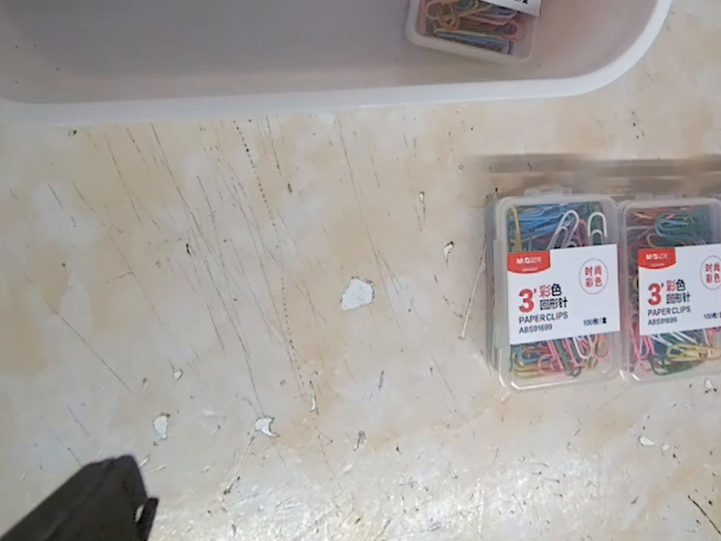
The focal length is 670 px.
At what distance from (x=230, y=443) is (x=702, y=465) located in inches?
8.16

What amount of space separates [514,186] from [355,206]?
68 millimetres

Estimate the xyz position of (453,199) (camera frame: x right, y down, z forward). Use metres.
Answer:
(0.038, -0.028, 0.269)

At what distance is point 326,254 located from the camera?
0.865ft

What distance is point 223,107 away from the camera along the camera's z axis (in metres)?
0.186

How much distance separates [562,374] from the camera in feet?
0.873

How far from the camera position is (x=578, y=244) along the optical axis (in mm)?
257

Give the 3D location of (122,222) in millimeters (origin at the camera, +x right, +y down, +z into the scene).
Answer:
(-83, -18, 249)

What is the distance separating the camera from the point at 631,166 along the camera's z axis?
28.3 cm

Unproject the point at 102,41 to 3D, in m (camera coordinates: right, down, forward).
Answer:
(-0.090, -0.076, 0.235)

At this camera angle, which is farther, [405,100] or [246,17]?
[246,17]

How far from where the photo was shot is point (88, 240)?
0.814ft

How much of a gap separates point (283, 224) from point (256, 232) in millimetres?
10

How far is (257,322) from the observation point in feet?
0.862

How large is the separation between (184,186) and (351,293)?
0.073m

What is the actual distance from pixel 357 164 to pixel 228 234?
54 mm

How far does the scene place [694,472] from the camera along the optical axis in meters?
0.309

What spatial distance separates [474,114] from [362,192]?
55mm

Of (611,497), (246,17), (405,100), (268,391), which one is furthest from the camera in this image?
(611,497)

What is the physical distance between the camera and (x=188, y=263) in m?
0.255

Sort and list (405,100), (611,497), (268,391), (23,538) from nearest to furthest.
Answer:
1. (23,538)
2. (405,100)
3. (268,391)
4. (611,497)

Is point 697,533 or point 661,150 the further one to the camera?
point 697,533

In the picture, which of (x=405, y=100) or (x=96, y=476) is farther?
(x=405, y=100)
